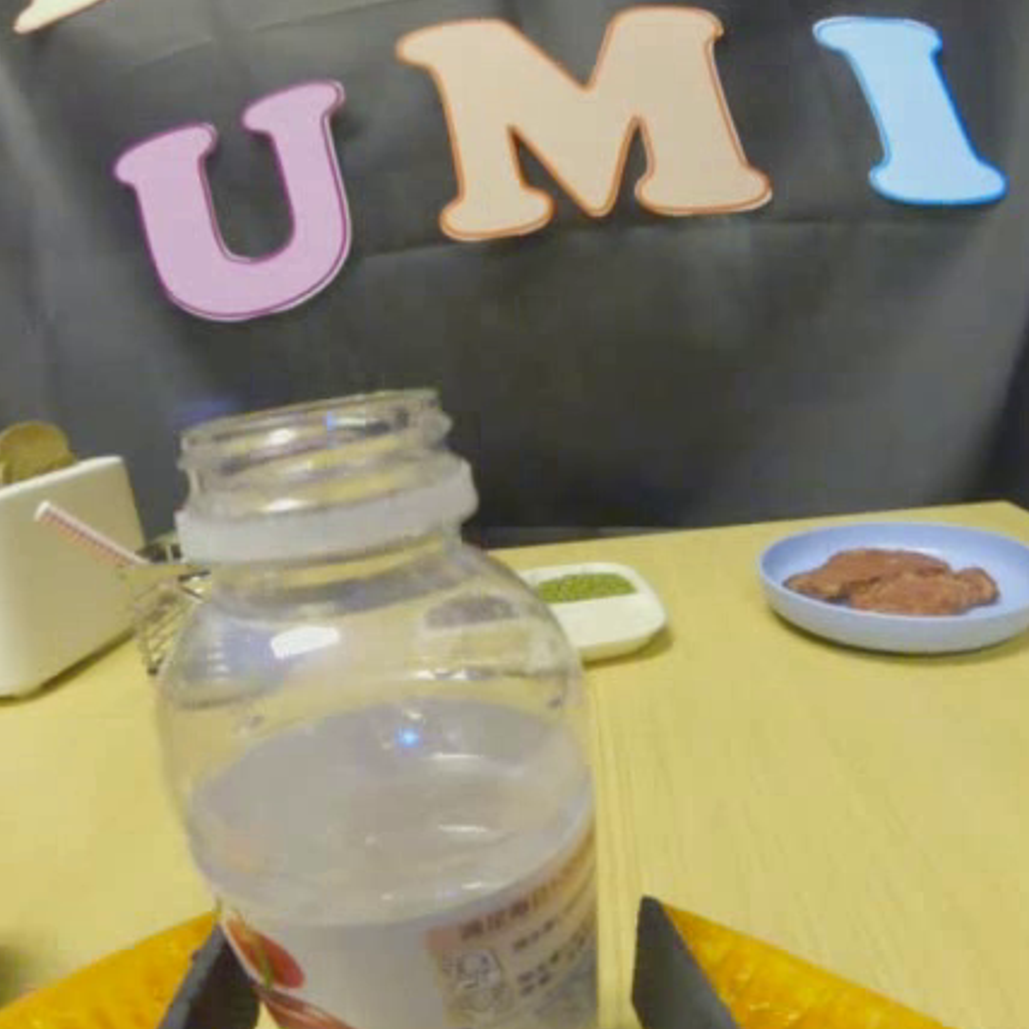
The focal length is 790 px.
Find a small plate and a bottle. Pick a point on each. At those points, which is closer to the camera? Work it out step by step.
Small plate: pixel (917, 635), depth: about 36.9 cm
Bottle: pixel (373, 671), depth: about 9.5 cm
Compare the depths: 9.5 < 36.9
Answer: bottle
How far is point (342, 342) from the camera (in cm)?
80.8
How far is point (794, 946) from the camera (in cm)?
21.1
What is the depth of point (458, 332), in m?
0.775
